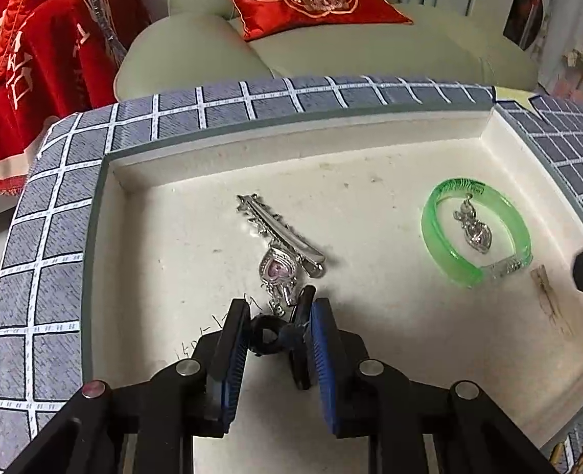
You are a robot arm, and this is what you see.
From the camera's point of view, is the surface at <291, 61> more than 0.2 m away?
Yes

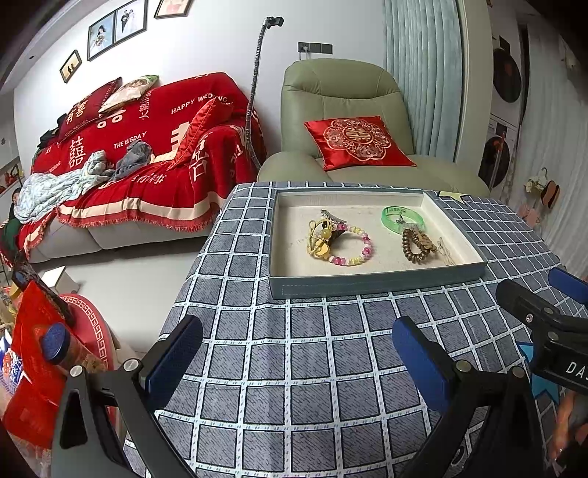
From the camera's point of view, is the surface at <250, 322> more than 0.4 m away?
No

